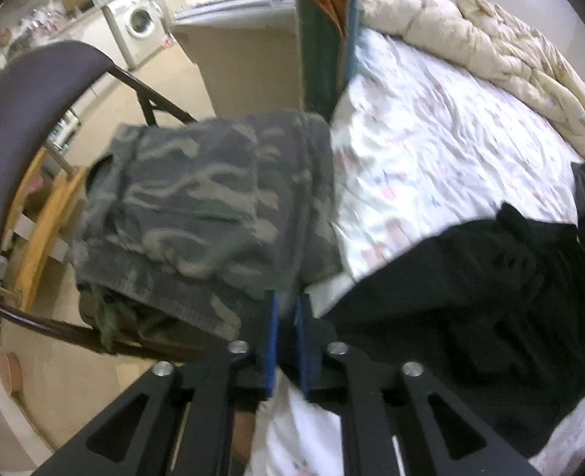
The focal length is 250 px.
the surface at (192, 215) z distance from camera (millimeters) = 198
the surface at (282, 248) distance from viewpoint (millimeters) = 204
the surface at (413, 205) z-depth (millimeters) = 249
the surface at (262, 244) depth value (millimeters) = 195
